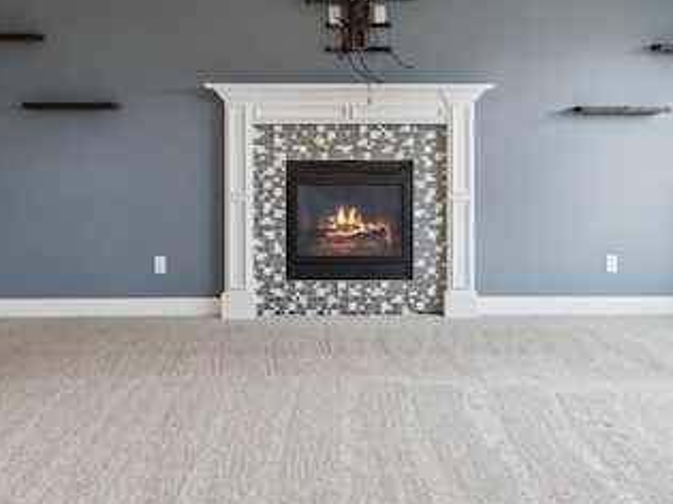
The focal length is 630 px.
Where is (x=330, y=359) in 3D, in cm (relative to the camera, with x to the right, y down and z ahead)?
(-4, 57, 348)

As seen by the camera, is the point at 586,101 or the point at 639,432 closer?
the point at 639,432

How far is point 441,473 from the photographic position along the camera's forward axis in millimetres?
2287

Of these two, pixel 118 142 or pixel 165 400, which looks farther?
pixel 118 142

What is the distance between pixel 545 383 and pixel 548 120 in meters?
1.97

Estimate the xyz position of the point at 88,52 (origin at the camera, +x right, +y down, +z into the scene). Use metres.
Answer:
(-1.69, -1.37, 4.16)

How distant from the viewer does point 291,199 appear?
4308 mm

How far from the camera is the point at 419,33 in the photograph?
4.19 metres

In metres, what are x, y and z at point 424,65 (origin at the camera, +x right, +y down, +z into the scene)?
(0.60, -1.29, 4.22)

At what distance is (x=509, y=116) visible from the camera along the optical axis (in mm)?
4264

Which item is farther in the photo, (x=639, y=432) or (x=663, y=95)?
(x=663, y=95)

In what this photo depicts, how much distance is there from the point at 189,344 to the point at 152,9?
2.25m

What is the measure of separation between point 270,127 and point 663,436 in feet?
9.42

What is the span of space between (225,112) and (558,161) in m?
2.31

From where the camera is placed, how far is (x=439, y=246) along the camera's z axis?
435 cm

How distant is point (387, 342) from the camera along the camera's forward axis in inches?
149

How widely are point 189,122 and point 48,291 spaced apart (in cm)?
149

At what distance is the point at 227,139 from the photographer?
4209mm

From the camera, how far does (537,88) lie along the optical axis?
13.9ft

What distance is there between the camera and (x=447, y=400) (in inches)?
115

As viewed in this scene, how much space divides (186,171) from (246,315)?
105cm
